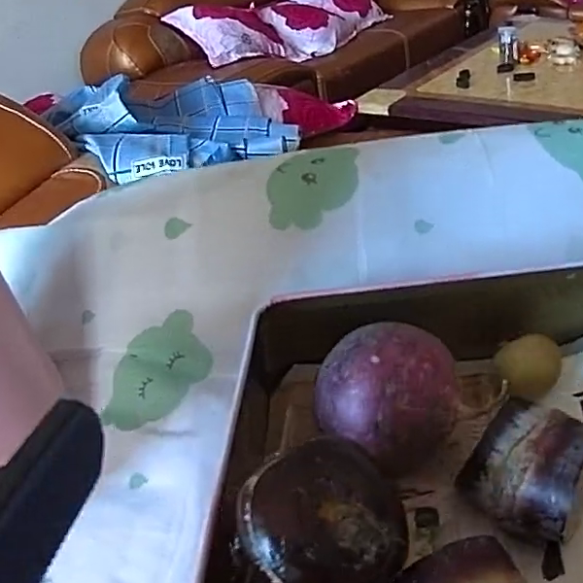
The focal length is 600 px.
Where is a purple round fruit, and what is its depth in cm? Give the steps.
Location: (388, 393)
Endpoints: (330, 351), (450, 431)
Size in the image = √((450 − 330)² + (431 − 351)²) = 144 px
True size ≈ 4.7 cm
Depth = focal length × true size / size in the image = 600 × 4.7 / 144 = 19.6 cm
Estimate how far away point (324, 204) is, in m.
0.281
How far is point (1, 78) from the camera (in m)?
2.070
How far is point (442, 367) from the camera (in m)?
0.191
